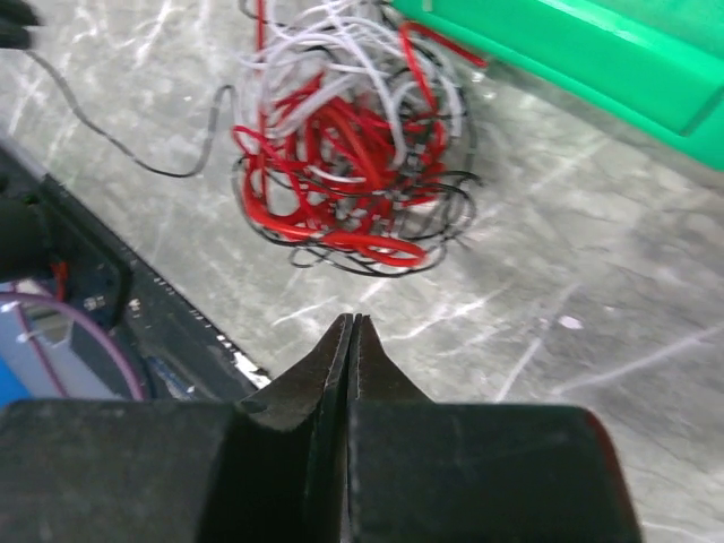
Need depth of the spot at pixel x=645, y=115 from the camera. Answer in a sentence. The camera sees the spot at pixel x=645, y=115 at a depth of 13 cm.
camera to the spot at pixel x=588, y=377 distance pls
Answer in a sentence. In camera coordinates, the spot at pixel x=588, y=377 has a depth of 18 cm.
Which has more distance from the camera: the spot at pixel x=115, y=275 or the spot at pixel x=463, y=181? Answer in a sentence. Of the pair the spot at pixel x=463, y=181 and the spot at pixel x=115, y=275, the one farther out is the spot at pixel x=115, y=275.
For this image, is the spot at pixel x=496, y=364 less than 33 cm away from the camera? Yep
